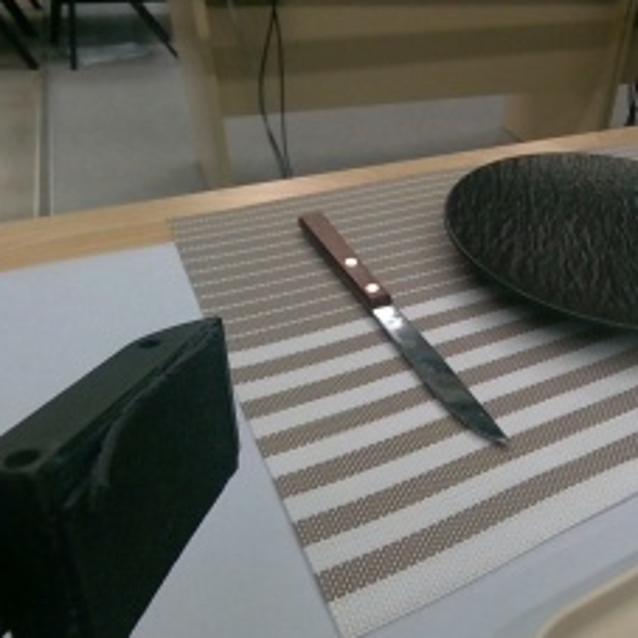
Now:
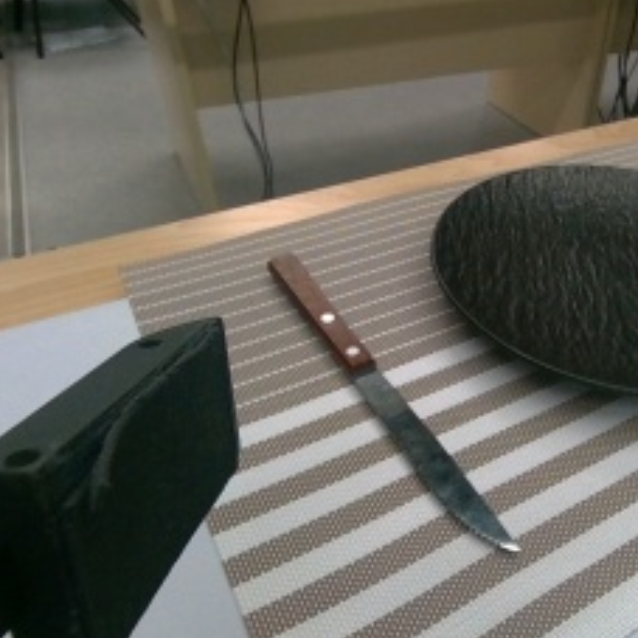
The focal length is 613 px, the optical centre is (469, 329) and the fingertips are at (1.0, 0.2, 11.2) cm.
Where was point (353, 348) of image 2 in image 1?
[373, 286]
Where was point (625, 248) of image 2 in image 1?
[618, 223]
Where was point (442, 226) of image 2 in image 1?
[455, 194]
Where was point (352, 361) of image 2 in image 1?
[372, 296]
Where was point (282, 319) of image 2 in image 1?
[310, 264]
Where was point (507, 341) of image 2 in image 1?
[511, 284]
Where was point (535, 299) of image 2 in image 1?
[535, 257]
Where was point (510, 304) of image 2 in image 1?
[512, 260]
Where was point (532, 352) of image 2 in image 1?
[530, 293]
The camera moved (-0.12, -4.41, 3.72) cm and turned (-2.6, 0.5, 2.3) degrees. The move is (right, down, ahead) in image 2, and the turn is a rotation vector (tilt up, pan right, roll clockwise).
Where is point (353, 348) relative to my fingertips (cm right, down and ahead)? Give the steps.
Same point in image 1: (373, 286)
Lens distortion: small
With the camera's turn undone = (373, 286) rotated by (2.6, -0.5, -2.3) degrees = (365, 262)
Disparity in y = 262 − 348 = -86 px
Pixels from centre = 262 − 329 = -67 px
Depth = (focal length × move down − pixels from centre × move ahead) ÷ disparity = (613 × (-4.41) − (-67) × 3.72) ÷ (-86) = (-2703.33 − (-249.24)) ÷ (-86) = -2454.09 ÷ (-86) = 28.5 cm
Right of the camera = (x − centre x) × depth ÷ focal length = (353 − 469) × 28.5 ÷ 613 = -5.4 cm
Down from the camera = (y − centre y) × depth ÷ focal length = (348 − 329) × 28.5 ÷ 613 = 0.9 cm
From the fingertips = (right, down, depth) − fingertips = (-5.4, 0.9, 28.5) − (1.0, 0.2, 11.2) = (-6.4, 0.7, 17.3) cm
Between the fingers? no
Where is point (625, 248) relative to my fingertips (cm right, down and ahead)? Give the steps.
Same point in image 1: (618, 223)
Lens distortion: small
With the camera's turn undone = (618, 223) rotated by (2.6, -0.5, -2.3) degrees = (609, 189)
Disparity in y = 189 − 248 = -59 px
Pixels from centre = 189 − 329 = -140 px
Depth = (focal length × move down − pixels from centre × move ahead) ÷ disparity = (613 × (-4.41) − (-140) × 3.72) ÷ (-59) = (-2703.33 − (-520.8)) ÷ (-59) = -2182.53 ÷ (-59) = 37.0 cm
Right of the camera = (x − centre x) × depth ÷ focal length = (625 − 469) × 37.0 ÷ 613 = 9.4 cm
Down from the camera = (y − centre y) × depth ÷ focal length = (248 − 329) × 37.0 ÷ 613 = -4.9 cm
From the fingertips = (right, down, depth) − fingertips = (9.4, -4.9, 37.0) − (1.0, 0.2, 11.2) = (8.4, -5.1, 25.8) cm
Between the fingers? no
